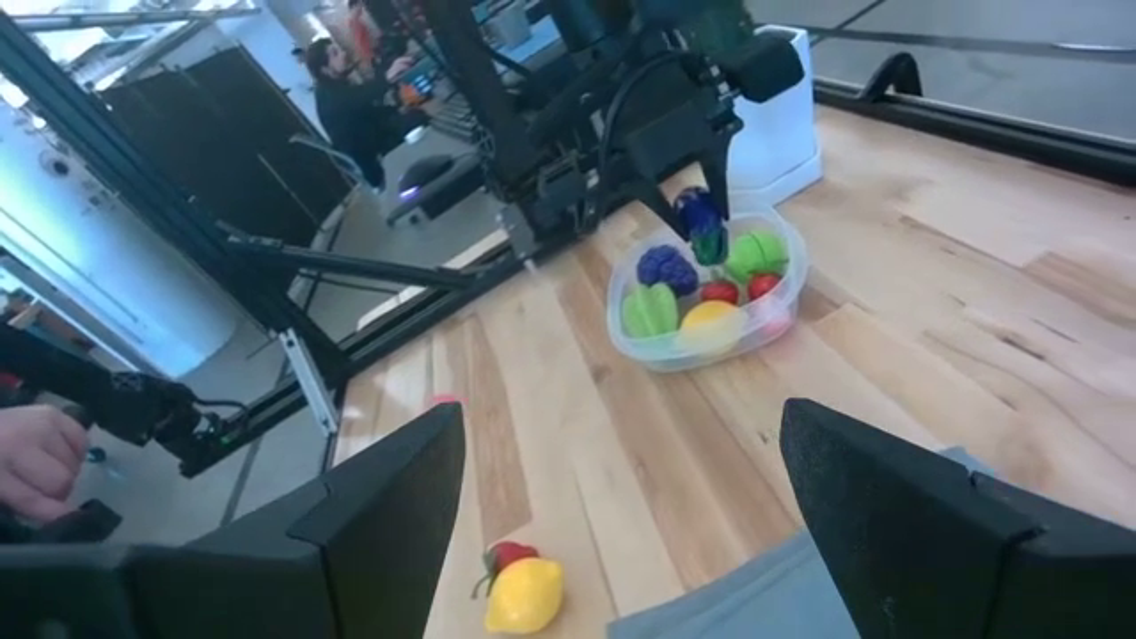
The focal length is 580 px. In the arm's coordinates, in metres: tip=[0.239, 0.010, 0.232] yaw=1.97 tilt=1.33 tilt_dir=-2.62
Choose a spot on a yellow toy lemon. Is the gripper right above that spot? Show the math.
Yellow toy lemon: pixel (526, 595)
Going straight down, the gripper lands: below the picture
Error right in the picture ~ -0.155 m
Error up in the picture ~ 0.111 m
Picture right, in the arm's axes = (cos(yaw), sin(yaw)) = (cos(1.97), sin(1.97)) = (-0.389, 0.921)
Picture up, in the arm's axes = (-sin(yaw), cos(yaw)) = (-0.921, -0.389)
Move = error right * picture right + error up * picture up = -0.155 * (-0.389, 0.921) + 0.111 * (-0.921, -0.389) = (-0.042, -0.186) m
Goal = tip + move = (0.239, 0.010) + (-0.042, -0.186) = (0.197, -0.176) m
Distance to move = sqrt((-0.042)**2 + (-0.186)**2) = 0.191 m
Lined up (within 0.02 m)? 0.191 >= 0.02, so no
